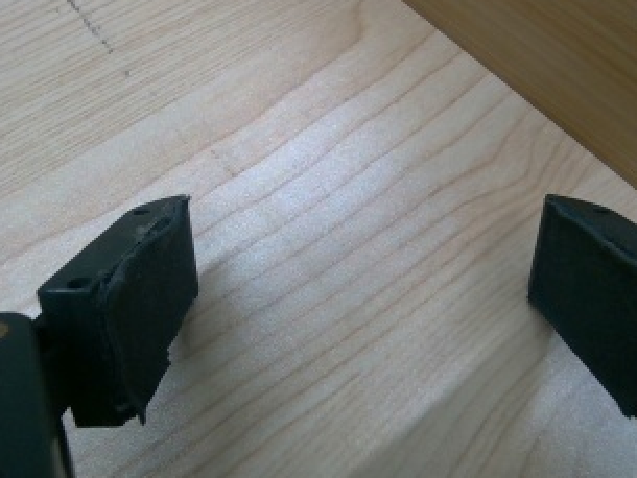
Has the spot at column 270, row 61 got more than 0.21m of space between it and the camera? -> No
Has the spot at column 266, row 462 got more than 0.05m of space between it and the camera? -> Yes
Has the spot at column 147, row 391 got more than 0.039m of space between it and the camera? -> Yes
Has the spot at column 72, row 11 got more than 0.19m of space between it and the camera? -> No
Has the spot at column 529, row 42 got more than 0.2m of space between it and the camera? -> No
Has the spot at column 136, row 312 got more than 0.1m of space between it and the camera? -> No
